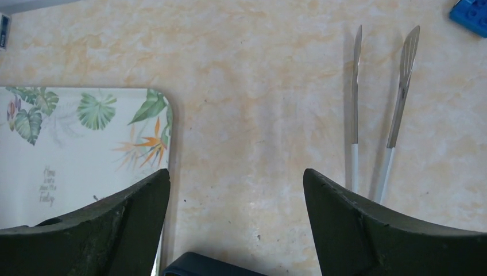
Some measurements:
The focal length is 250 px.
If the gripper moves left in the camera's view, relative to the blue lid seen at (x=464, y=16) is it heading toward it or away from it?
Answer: away from it
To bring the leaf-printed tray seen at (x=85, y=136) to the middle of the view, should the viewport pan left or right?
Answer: left
